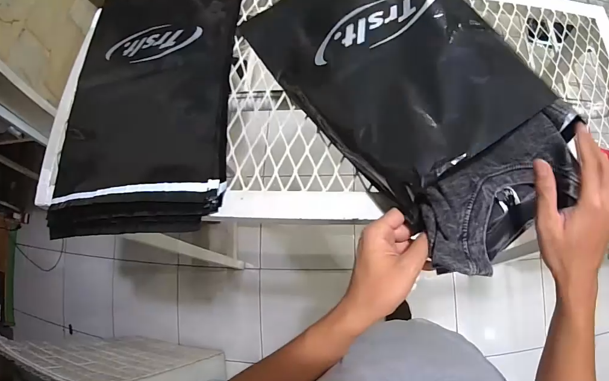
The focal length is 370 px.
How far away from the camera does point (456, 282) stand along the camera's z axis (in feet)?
4.518

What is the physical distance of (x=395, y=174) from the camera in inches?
14.35

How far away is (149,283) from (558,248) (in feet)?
5.419

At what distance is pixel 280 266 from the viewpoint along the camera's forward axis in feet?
4.879

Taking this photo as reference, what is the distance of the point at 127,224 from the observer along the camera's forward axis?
1.453 feet

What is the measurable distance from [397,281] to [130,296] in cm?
160.5

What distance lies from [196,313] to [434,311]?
3.296 feet

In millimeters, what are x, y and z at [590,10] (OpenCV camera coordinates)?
(493, -332, 460)

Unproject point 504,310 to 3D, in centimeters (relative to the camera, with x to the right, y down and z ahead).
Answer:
(82.7, 53.3, 136.9)

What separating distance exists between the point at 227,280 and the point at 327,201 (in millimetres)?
1196

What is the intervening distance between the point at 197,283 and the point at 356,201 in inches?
51.58

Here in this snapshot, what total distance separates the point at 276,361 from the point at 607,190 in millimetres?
390

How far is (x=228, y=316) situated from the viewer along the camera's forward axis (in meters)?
1.495

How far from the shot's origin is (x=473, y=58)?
0.382 metres

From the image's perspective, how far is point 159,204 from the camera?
43.3 cm

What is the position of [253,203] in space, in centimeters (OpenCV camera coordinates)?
(-6.2, 1.6, 44.5)

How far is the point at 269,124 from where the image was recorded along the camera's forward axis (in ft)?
1.584

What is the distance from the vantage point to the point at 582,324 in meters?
0.282
